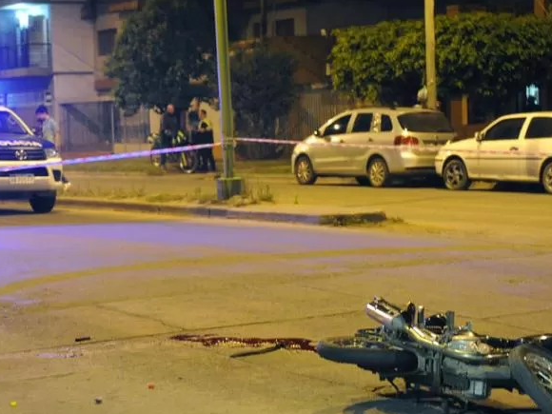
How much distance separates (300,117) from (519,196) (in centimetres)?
2013

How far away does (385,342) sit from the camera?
257 inches

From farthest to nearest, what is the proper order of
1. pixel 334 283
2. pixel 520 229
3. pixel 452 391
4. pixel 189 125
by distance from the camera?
1. pixel 189 125
2. pixel 520 229
3. pixel 334 283
4. pixel 452 391

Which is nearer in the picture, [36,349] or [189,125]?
[36,349]

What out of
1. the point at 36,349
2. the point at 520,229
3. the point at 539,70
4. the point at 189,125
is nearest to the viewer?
the point at 36,349

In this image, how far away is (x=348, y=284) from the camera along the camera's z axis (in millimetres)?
10845

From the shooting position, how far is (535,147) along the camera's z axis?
69.3ft

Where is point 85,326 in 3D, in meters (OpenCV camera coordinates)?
(-1.48, 0.93, 9.23)

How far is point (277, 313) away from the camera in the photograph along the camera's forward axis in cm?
950

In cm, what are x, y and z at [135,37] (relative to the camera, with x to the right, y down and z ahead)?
(-485, -585, 4074)

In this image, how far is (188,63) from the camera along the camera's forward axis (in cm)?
4063

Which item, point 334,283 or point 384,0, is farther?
point 384,0

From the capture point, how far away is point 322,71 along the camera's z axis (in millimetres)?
40983

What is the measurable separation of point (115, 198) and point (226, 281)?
10336 millimetres

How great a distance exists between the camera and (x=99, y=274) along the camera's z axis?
1188 centimetres

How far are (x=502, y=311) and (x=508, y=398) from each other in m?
2.54

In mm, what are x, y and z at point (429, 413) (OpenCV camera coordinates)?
(839, 1126, 6485)

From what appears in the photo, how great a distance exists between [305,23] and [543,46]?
1861 centimetres

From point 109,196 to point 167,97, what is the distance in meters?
19.1

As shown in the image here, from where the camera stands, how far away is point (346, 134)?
25.0 m

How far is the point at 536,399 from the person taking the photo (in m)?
5.66

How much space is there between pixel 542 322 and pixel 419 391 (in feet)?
7.84

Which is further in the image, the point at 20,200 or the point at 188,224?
the point at 20,200
